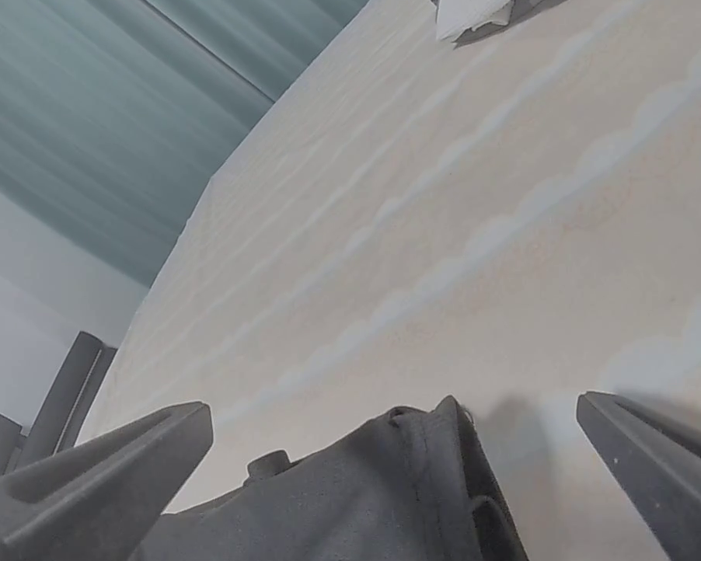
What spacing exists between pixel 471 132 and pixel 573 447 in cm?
17.2

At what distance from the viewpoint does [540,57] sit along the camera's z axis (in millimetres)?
187

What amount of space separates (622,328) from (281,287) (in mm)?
254

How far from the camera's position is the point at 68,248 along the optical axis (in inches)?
88.11

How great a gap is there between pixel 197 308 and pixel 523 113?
45.3 cm

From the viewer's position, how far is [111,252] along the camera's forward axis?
7.563 ft

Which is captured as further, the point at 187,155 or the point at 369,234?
the point at 187,155

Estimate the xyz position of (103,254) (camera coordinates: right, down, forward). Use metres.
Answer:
(-1.545, -0.115, 2.328)

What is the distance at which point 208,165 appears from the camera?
179.2 centimetres

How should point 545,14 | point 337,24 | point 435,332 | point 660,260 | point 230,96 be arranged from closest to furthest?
point 660,260, point 435,332, point 545,14, point 337,24, point 230,96

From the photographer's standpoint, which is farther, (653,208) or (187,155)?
(187,155)

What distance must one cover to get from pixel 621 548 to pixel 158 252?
8.238 feet

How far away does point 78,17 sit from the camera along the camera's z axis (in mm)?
1269

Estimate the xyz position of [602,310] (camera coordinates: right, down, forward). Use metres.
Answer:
(0.074, 0.011, 0.107)

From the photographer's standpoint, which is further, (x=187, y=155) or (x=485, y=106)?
(x=187, y=155)

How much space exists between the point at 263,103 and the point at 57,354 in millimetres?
1848

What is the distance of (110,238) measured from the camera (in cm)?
221.6

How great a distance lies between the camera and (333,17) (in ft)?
4.138

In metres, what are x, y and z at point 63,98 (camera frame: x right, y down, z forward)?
(-1.377, -0.789, 1.548)

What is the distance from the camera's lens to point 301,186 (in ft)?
1.368

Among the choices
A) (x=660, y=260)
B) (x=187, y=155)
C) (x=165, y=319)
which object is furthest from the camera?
(x=187, y=155)

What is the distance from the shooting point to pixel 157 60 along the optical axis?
1.413m

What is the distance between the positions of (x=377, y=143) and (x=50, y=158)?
7.465ft
